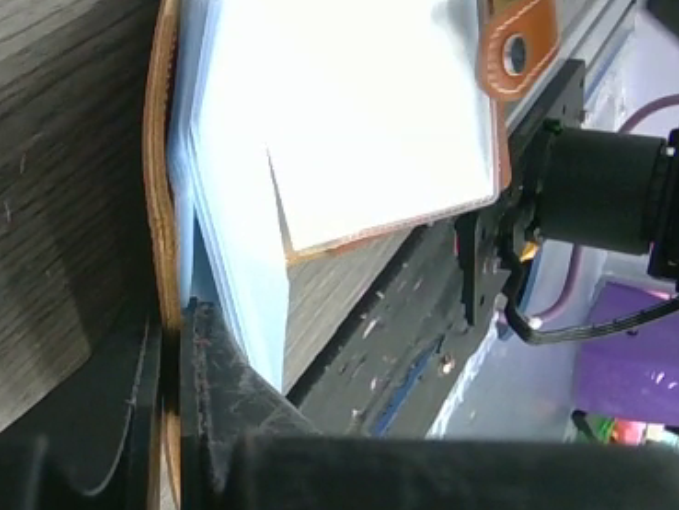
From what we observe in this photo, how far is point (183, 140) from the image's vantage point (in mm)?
127

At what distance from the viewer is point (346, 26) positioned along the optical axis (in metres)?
0.182

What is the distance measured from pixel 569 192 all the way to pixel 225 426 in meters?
0.378

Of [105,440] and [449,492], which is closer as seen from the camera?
[449,492]

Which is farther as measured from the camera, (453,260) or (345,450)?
(453,260)

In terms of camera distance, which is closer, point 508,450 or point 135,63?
point 508,450

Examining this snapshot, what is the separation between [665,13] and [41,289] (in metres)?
0.172

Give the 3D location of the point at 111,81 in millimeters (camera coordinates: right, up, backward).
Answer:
(-47, 36, -158)

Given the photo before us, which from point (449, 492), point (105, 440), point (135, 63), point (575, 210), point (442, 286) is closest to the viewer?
point (449, 492)

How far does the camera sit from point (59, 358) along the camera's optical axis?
0.528 feet

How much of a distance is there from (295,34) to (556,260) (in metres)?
0.410

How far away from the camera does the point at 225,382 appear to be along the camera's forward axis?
0.100 m

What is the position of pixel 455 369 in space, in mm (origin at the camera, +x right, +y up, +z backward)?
(55, -56, -416)

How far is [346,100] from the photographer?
0.622 feet

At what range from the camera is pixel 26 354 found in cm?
15.2

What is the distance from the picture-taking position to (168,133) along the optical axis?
129 millimetres

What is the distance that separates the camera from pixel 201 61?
0.454 ft

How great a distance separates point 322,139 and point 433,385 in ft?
0.738

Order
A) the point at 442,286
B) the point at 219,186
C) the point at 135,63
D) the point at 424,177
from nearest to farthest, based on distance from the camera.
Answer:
1. the point at 219,186
2. the point at 135,63
3. the point at 424,177
4. the point at 442,286

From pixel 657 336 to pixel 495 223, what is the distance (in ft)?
1.400

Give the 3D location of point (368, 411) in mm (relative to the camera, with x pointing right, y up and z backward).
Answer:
(10, -64, -338)

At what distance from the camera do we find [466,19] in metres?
0.191

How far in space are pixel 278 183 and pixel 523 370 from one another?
423 mm
